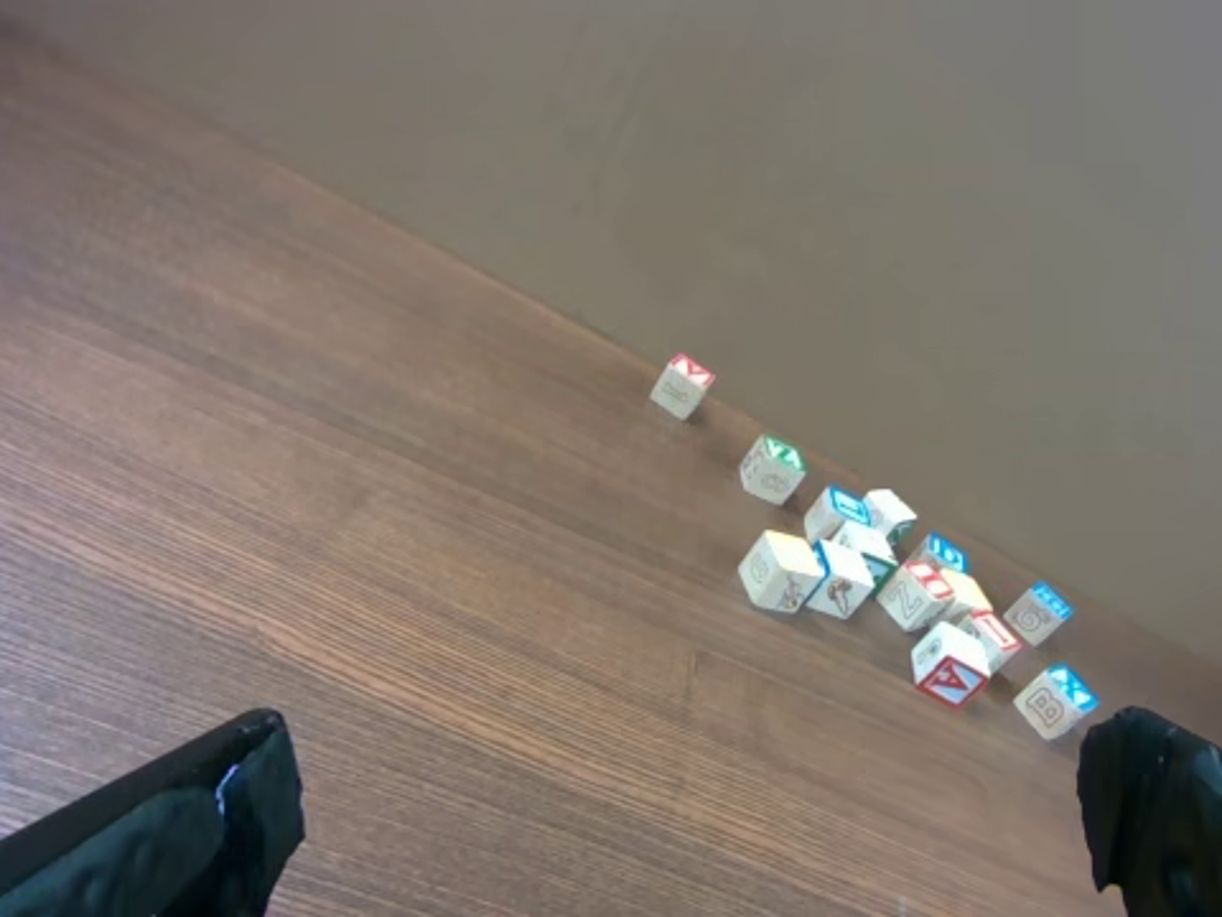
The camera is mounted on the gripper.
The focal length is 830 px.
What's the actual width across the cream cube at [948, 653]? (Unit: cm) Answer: Approximately 4.0 cm.
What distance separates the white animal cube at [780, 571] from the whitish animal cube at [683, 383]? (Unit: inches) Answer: Approximately 7.0 in.
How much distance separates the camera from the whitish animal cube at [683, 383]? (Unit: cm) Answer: Roughly 56.3 cm.
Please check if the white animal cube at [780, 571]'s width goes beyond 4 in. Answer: nope
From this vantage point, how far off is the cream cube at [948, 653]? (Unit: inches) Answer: Maybe 17.7 in.
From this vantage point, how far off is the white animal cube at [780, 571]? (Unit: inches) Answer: It's about 17.2 in away.
